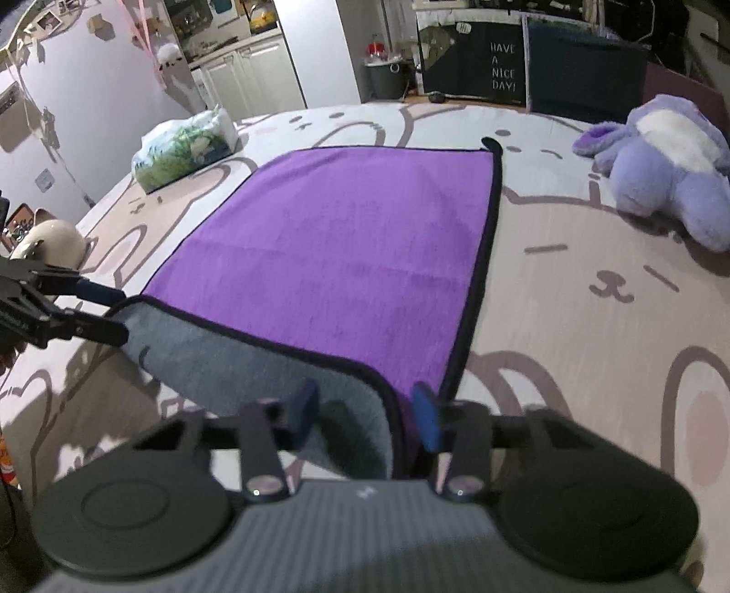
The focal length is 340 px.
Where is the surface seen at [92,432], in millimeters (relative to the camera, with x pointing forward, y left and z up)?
(199, 227, -102)

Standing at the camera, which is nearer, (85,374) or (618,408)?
(618,408)

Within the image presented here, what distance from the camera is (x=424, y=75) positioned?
5.551 feet

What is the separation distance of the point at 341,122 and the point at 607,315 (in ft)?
1.436

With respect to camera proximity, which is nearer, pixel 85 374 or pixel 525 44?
pixel 85 374

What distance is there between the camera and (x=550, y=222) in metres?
0.242

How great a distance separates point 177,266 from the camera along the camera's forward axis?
297mm

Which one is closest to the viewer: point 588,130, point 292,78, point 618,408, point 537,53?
point 618,408

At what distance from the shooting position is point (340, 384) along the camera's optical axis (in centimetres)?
17.4

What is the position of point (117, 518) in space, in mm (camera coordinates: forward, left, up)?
(38, 43, -36)

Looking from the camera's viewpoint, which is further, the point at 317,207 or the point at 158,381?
the point at 317,207

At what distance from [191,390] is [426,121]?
1.371ft

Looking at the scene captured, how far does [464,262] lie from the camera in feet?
0.749

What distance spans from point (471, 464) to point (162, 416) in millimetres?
219

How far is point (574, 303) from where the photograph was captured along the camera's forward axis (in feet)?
0.633

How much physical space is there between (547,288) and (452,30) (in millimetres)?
1959

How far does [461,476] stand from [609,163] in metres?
0.346

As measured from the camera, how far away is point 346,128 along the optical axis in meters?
0.432

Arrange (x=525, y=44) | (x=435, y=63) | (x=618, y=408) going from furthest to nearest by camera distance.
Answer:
(x=435, y=63) → (x=525, y=44) → (x=618, y=408)

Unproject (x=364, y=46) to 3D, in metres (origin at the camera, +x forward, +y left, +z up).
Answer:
(1.719, 0.014, 1.700)

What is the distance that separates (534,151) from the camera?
0.315 meters

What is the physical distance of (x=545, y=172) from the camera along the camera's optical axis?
0.287 meters

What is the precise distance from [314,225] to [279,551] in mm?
272
